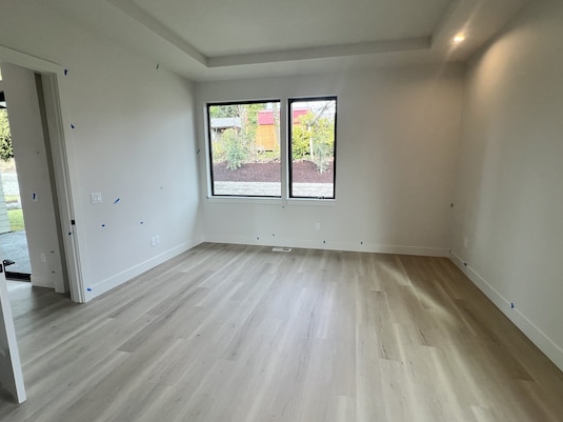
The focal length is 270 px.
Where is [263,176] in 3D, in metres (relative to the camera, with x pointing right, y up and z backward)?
(-0.30, 0.62, -4.85)

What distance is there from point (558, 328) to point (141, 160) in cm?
455

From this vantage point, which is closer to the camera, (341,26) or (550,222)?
(550,222)

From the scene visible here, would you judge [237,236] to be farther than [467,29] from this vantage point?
Yes

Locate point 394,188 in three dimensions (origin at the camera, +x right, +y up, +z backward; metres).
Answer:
(1.78, 0.35, -4.19)

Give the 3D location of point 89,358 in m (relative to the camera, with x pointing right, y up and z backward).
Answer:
(-1.45, -1.12, -2.21)

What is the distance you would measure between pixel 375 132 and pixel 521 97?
1.94 metres

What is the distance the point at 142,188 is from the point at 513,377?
4226mm

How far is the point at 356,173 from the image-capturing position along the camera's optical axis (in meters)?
4.30

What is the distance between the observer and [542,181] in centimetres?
209

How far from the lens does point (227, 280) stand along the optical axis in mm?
3545

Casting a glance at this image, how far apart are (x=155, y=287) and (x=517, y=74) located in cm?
443

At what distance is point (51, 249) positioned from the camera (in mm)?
3306

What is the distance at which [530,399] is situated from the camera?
164 cm

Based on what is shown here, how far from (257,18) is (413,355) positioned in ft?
11.5

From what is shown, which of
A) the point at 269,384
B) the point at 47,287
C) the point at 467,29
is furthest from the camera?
the point at 47,287

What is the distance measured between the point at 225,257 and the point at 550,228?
3857mm

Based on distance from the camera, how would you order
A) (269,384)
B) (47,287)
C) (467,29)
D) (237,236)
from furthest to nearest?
(237,236), (47,287), (467,29), (269,384)

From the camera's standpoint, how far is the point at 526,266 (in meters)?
2.27

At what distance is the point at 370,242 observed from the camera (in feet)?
14.5

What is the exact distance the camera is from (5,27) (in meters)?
2.32

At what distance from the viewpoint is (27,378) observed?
2.04 metres

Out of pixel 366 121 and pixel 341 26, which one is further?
pixel 366 121
